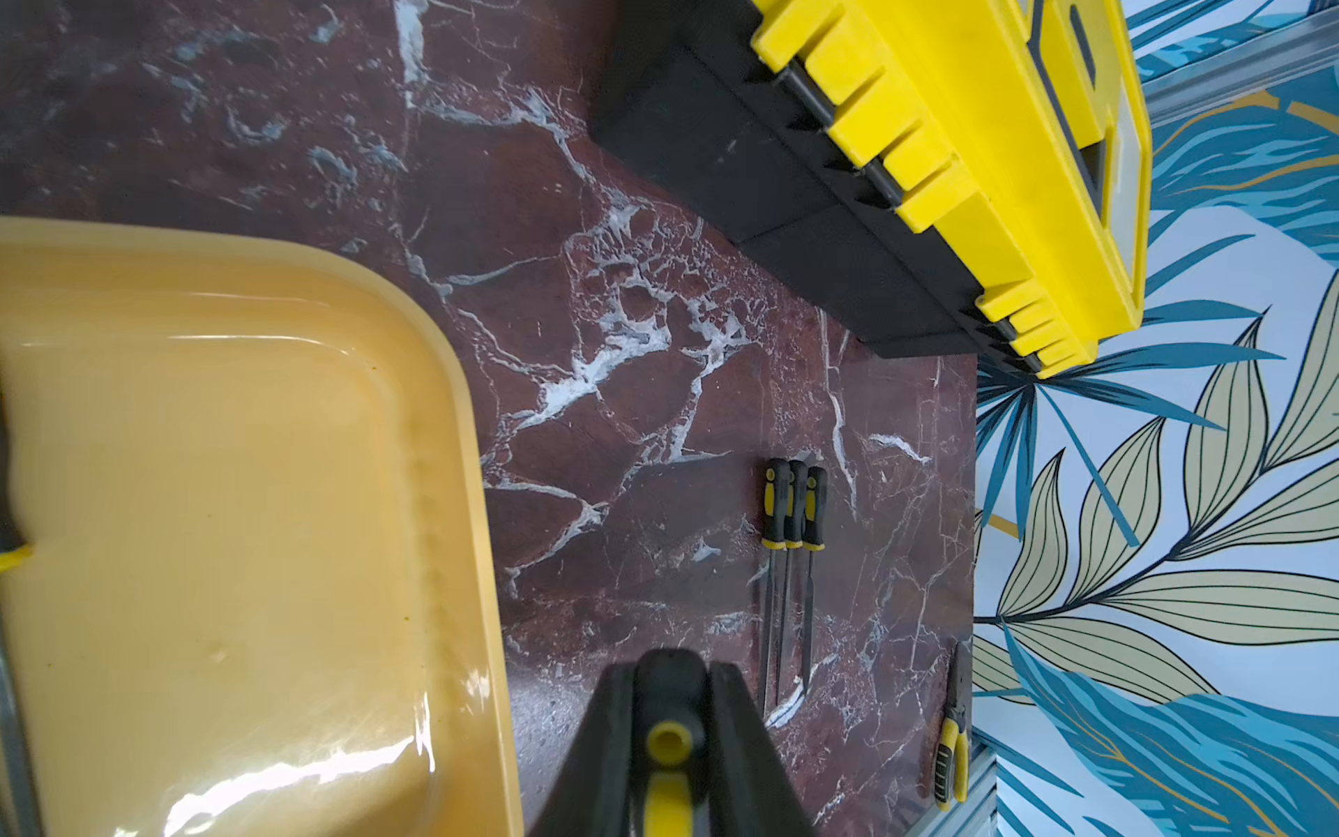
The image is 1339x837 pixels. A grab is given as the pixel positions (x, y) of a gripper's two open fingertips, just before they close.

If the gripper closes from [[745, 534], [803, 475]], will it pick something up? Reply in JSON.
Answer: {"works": false, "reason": "blocked"}

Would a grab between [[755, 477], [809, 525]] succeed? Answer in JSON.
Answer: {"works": false, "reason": "blocked"}

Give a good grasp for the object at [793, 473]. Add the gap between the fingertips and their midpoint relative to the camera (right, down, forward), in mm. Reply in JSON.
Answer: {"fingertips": [[775, 448], [778, 557]], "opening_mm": 76, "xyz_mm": [81, 61, 354]}

